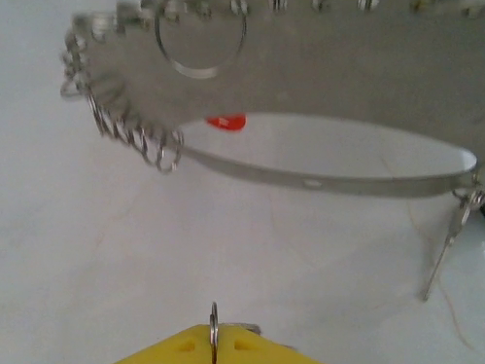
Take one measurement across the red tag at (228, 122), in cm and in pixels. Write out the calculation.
Actual span: about 2.4 cm
Edges: (207, 122), (245, 122)
Apparent span = 245 - 207 = 38 px
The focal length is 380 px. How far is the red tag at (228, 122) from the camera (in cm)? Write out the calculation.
Distance from the camera = focal length * actual span / apparent span = 380 * 2.4 / 38 = 24.0 cm
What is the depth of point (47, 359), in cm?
22.6
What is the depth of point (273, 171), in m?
0.215
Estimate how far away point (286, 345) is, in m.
0.188
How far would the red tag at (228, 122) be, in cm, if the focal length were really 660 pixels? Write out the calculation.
Distance from the camera = focal length * actual span / apparent span = 660 * 2.4 / 38 = 41.7 cm
